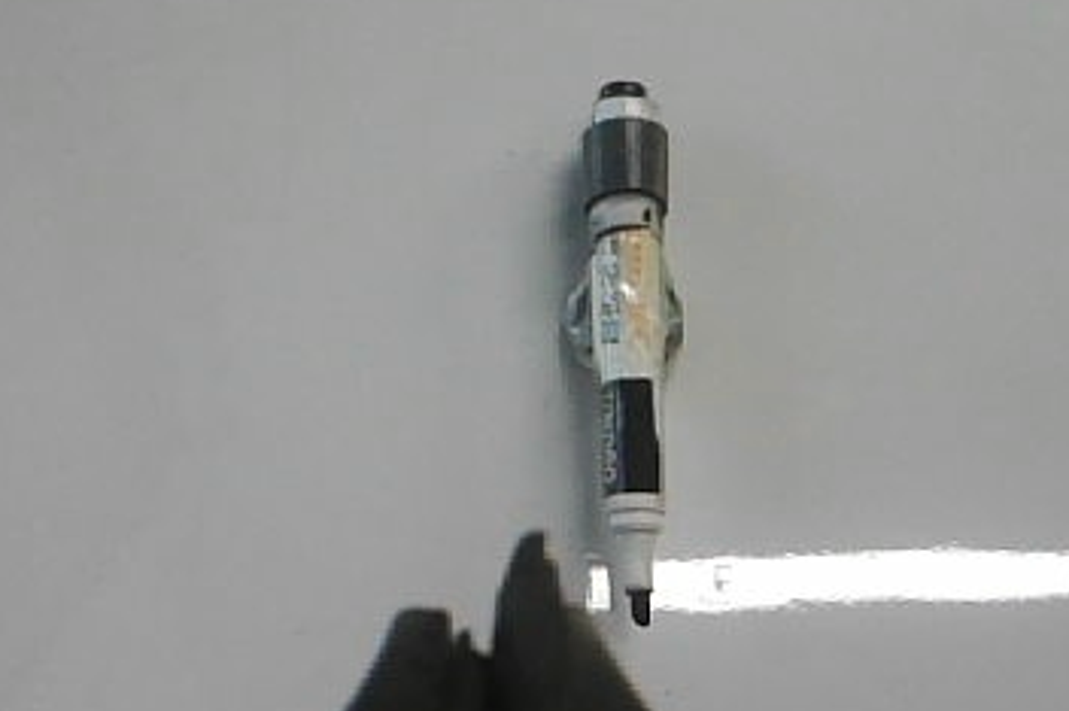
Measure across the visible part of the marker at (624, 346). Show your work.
Physical size ≈ 12.2 cm
Edges: (624, 83), (624, 594)
Size in pixels = 594 - 83 = 511 px
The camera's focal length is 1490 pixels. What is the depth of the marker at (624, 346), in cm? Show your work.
Depth = focal length × physical size / size in pixels = 1490 × 12.2 / 511 = 35.6 cm
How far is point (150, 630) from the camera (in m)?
0.367
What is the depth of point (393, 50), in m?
0.392
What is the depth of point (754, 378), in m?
0.377
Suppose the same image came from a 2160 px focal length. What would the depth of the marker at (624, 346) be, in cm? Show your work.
Depth = focal length × physical size / size in pixels = 2160 × 12.2 / 511 = 51.6 cm
